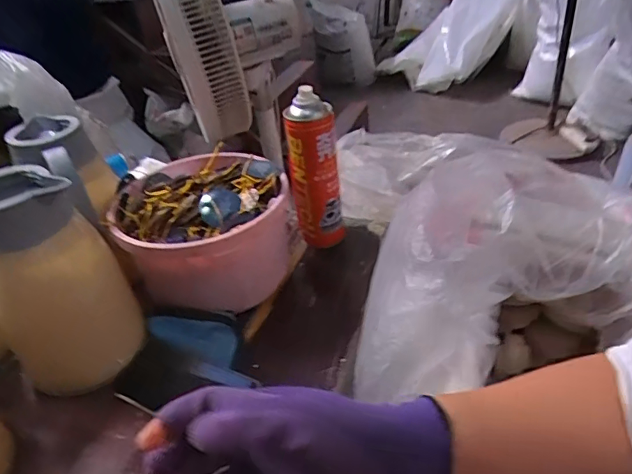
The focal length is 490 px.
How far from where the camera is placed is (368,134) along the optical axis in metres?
1.65

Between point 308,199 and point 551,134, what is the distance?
177.9 cm

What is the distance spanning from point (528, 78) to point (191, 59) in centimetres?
206.7

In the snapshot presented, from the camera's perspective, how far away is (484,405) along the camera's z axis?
0.32m

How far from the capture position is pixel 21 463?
49.5 cm

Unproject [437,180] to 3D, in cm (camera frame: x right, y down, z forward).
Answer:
(14.7, -6.8, 59.7)

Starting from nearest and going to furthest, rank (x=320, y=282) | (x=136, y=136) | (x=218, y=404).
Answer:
(x=218, y=404)
(x=320, y=282)
(x=136, y=136)

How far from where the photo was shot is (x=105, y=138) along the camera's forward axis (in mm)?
1502

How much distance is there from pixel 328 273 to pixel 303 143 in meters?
0.19

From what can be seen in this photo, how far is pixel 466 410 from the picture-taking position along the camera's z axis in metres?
0.32

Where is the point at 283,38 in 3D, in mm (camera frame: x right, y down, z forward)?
(-70, -423, 1052)

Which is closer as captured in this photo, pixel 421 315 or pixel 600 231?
pixel 421 315

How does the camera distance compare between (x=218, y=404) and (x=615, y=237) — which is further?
(x=615, y=237)

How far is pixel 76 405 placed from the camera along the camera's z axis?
547 mm

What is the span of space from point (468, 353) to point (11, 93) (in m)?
1.20

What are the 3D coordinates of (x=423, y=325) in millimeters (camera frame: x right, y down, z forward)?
(102, 84, 470)

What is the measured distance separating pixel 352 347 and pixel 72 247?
0.33 meters

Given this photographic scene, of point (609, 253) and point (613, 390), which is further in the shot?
point (609, 253)

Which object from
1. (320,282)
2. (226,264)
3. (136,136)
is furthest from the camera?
(136,136)

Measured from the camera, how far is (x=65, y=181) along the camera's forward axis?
19.17 inches

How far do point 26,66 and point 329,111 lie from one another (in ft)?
3.16

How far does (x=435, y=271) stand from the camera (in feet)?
1.58

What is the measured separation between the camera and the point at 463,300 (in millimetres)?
487
